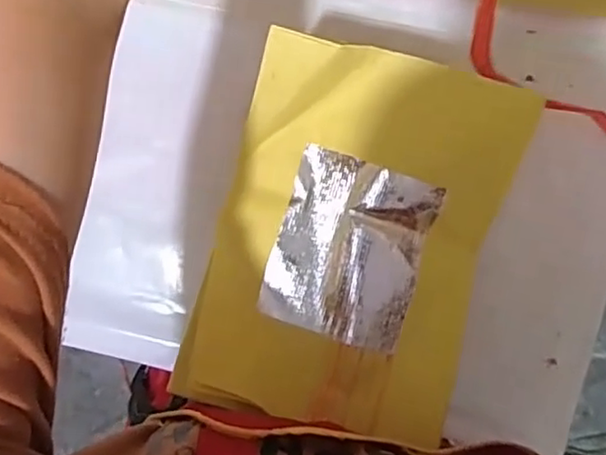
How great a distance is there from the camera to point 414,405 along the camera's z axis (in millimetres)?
372

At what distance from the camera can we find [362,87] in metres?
0.366

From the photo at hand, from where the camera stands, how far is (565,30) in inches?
20.86

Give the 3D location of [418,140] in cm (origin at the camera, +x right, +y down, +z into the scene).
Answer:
(6.5, -5.0, 37.3)

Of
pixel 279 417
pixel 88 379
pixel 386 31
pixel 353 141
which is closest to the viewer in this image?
pixel 279 417

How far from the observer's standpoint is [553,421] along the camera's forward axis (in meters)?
0.551

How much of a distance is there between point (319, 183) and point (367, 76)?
6.6 cm

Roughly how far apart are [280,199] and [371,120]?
69mm

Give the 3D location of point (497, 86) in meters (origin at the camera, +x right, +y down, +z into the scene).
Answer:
(0.104, -0.076, 0.356)

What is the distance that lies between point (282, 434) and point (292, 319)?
0.101 metres

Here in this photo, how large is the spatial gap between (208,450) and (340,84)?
210 mm

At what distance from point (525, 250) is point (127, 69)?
363mm

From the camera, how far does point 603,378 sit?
149.5 cm

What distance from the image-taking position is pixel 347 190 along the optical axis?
37.9cm

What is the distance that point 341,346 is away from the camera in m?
0.375

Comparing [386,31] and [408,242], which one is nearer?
[408,242]

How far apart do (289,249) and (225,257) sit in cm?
4.0

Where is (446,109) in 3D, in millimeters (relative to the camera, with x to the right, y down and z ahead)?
(79, -66, 365)

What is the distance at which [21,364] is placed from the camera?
0.175m

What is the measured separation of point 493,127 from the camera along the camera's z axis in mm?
364

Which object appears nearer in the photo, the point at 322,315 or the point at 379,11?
the point at 322,315

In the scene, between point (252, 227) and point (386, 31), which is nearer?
point (252, 227)

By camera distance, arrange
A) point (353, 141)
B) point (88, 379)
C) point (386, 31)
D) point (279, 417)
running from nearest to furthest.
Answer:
1. point (279, 417)
2. point (353, 141)
3. point (386, 31)
4. point (88, 379)
